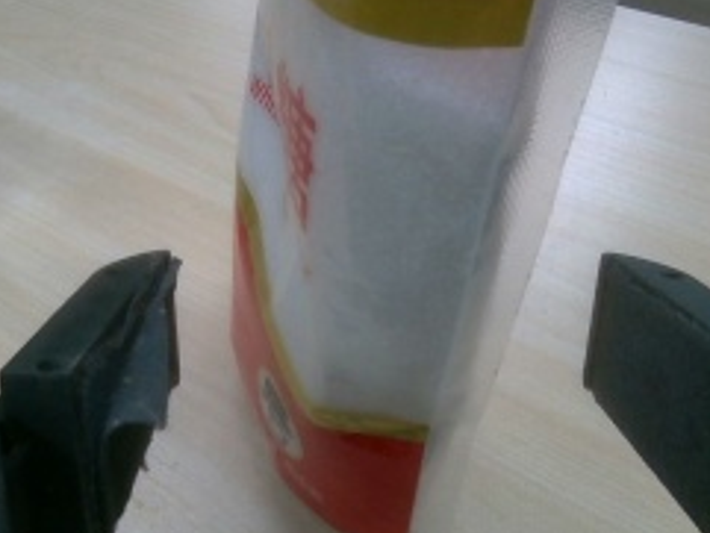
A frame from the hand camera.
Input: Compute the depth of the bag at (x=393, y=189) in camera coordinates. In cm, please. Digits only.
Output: 9.0
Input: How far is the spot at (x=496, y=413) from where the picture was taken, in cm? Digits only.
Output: 20.4
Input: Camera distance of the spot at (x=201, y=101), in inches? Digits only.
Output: 13.0
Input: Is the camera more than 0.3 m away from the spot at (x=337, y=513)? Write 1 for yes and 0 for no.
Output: 0
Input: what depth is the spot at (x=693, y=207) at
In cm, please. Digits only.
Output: 29.6
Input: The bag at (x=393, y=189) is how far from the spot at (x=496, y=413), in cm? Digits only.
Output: 13.4
